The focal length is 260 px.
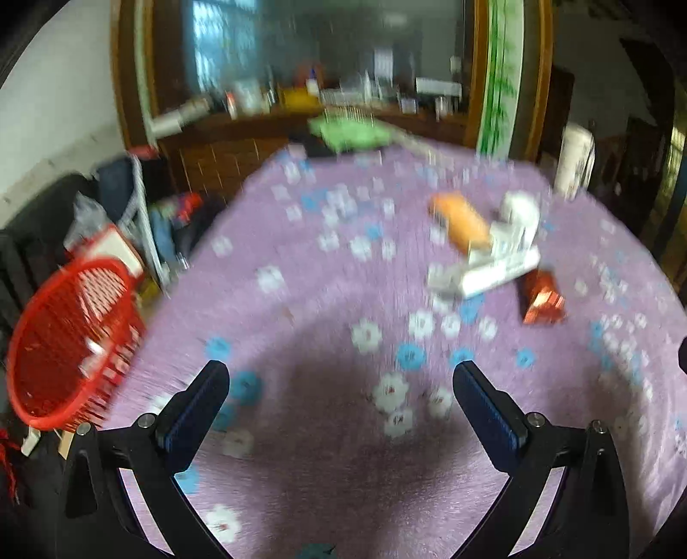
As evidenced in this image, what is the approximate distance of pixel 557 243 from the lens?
0.300 meters

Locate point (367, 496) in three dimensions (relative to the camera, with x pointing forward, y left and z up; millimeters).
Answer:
(112, -14, -116)

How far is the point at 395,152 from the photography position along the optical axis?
0.526 meters

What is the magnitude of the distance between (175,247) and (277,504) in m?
0.844

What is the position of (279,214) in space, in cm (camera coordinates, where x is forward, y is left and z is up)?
(31.7, 7.8, 9.0)

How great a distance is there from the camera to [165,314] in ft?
0.654

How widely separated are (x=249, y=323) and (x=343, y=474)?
13.1 centimetres

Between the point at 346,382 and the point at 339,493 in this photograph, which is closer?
the point at 339,493

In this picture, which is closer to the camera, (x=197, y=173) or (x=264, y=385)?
(x=264, y=385)

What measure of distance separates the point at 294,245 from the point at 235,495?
23.1 centimetres

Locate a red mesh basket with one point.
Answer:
[69, 344]

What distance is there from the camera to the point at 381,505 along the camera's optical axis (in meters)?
0.108

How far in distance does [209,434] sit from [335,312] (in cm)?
13.2

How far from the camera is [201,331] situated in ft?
0.618

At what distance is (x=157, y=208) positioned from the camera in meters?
0.814

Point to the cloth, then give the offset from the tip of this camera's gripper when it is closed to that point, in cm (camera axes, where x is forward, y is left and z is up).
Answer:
[326, 267], offset (11.7, 1.4, 5.3)

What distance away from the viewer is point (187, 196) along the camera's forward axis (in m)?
0.850

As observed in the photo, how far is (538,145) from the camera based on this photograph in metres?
0.647

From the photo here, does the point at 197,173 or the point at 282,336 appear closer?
the point at 282,336
